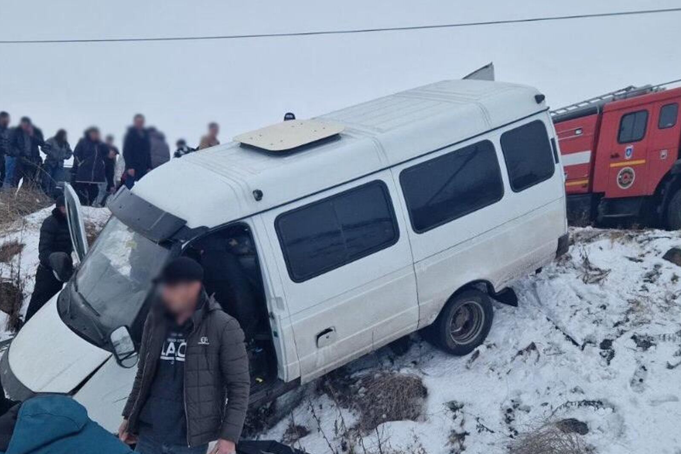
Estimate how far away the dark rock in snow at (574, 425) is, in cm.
488.3
